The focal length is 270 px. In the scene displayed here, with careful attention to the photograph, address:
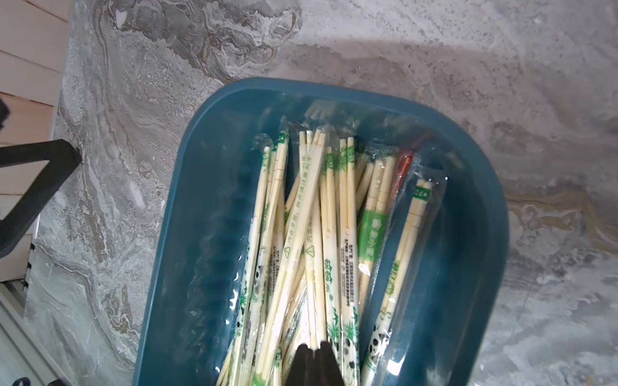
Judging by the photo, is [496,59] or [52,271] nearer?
[496,59]

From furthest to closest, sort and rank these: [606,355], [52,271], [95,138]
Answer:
1. [52,271]
2. [95,138]
3. [606,355]

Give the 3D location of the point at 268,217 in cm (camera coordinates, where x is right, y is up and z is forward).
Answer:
(-2.7, -1.5, 17.9)

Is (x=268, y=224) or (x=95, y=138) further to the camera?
(x=95, y=138)

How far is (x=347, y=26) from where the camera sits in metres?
0.189

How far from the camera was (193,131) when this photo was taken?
15.7 centimetres

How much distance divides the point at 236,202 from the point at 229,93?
7.5 cm

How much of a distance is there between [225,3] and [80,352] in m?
0.388

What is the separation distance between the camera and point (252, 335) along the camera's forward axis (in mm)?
184

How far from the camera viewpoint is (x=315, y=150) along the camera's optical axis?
6.46 inches

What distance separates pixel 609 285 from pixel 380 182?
0.382 ft

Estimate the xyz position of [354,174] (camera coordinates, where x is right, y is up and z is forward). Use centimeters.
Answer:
(2.7, 1.0, 16.0)

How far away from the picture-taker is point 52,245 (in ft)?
1.164

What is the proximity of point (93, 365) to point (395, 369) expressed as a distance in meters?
0.341

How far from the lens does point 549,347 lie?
131mm

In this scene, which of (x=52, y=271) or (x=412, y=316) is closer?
(x=412, y=316)

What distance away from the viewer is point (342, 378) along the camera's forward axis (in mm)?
75

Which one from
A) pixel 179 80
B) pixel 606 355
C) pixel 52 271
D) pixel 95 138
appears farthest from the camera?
pixel 52 271

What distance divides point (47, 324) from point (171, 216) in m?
0.354

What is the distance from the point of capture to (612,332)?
0.122 metres

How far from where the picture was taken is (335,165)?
0.534 feet

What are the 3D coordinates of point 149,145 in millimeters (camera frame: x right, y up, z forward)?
(-158, 43, 278)

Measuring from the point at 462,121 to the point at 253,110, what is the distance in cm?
12.0
